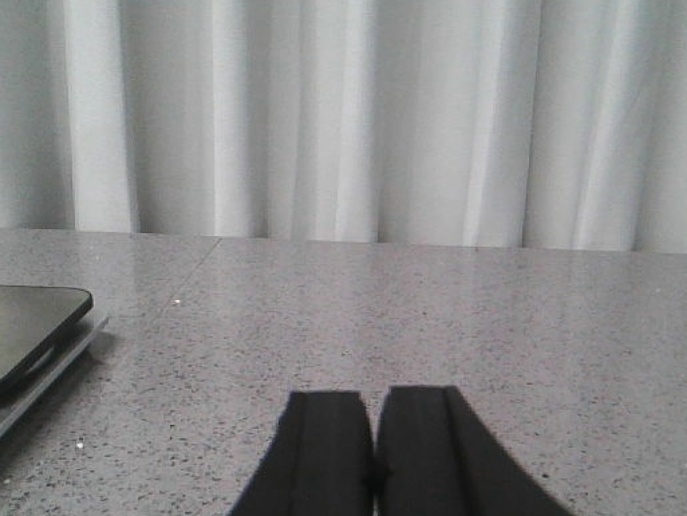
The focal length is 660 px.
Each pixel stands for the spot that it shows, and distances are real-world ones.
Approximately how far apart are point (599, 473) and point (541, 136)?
464 millimetres

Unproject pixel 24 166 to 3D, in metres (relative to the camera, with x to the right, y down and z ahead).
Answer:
(-0.345, -0.099, 0.728)

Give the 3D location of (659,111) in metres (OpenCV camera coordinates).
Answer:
(0.338, -0.156, 0.703)

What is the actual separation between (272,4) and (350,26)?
0.085 meters

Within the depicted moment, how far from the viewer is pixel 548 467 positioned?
32.9cm

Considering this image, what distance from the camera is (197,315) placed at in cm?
50.2

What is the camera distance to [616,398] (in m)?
0.400

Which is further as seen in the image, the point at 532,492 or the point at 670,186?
the point at 670,186

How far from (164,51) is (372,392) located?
1.551ft

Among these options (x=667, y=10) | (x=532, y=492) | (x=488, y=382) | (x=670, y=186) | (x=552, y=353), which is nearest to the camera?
(x=532, y=492)

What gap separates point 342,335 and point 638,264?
0.370m

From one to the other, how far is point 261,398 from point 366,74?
405 mm

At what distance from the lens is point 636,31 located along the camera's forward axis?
658 mm

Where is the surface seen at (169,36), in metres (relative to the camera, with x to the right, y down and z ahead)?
(-0.181, -0.230, 0.696)

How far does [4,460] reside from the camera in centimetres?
31.7

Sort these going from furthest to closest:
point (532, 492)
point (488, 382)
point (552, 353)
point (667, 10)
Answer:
point (667, 10)
point (552, 353)
point (488, 382)
point (532, 492)

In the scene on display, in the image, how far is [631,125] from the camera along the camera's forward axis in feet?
2.283

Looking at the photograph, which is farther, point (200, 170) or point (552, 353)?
point (200, 170)

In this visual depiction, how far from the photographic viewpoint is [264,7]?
67.7cm

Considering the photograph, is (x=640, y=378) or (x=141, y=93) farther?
(x=141, y=93)

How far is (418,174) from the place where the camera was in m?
0.727

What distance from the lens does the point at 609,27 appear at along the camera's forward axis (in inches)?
26.26

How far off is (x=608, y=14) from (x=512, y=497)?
694 mm
